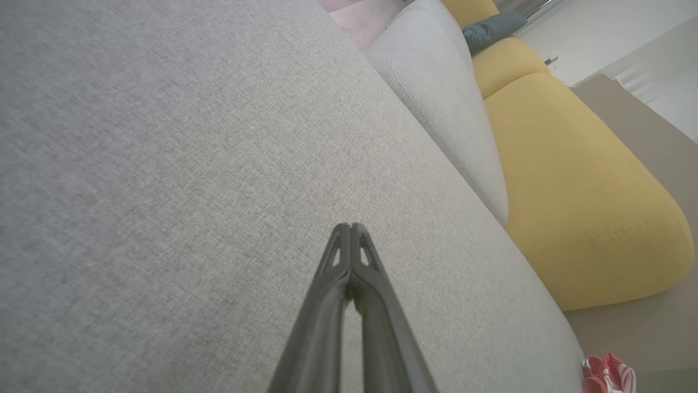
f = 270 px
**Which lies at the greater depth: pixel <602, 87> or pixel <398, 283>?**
Pixel <602, 87> is further away.

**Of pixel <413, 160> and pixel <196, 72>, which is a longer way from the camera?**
Looks like pixel <413, 160>.

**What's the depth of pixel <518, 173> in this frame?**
It's about 89.9 cm away.

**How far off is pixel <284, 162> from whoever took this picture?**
That's 17.3 cm.

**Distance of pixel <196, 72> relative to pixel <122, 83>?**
About 4.1 cm apart.

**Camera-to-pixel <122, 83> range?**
12.6 cm or so.

